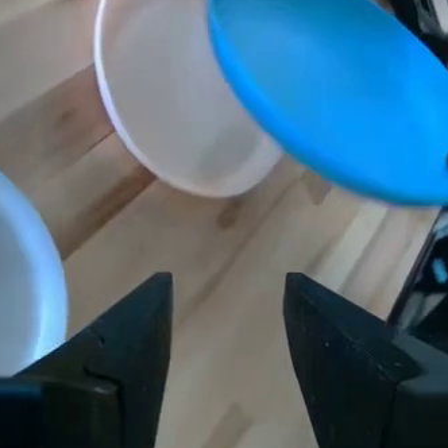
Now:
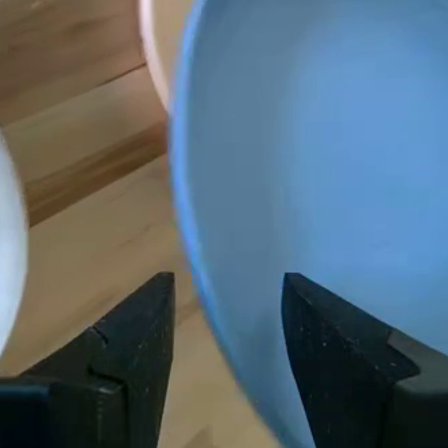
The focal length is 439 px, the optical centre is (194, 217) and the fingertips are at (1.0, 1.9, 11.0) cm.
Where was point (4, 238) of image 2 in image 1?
[46, 273]
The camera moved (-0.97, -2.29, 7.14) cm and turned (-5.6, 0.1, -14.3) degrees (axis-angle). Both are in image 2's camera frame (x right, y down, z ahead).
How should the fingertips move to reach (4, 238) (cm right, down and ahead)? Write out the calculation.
In image 1: (46, 273)
Lens distortion: small
Without the rotation = (46, 273) rotated by (5.6, -0.1, 14.3) degrees = (42, 192)
Disparity in y = 192 - 238 = -46 px
Pixels from centre = 192 - 217 = -25 px
Depth = (focal length * move down - pixels from centre * move ahead) / disparity = (439 * (-2.29) - (-25) * 7.14) / (-46) = (-1005.31 - (-178.5)) / (-46) = -826.81 / (-46) = 18.0 cm
Right of the camera = (x - centre x) * depth / focal length = (4 - 194) * 18.0 / 439 = -7.8 cm
Down from the camera = (y - centre y) * depth / focal length = (238 - 217) * 18.0 / 439 = 0.9 cm
Offset = (right, down, depth) - fingertips = (-7.8, 0.9, 18.0) - (1.0, 1.9, 11.0) = (-8.8, -1.0, 7.0) cm
Between the fingers? no
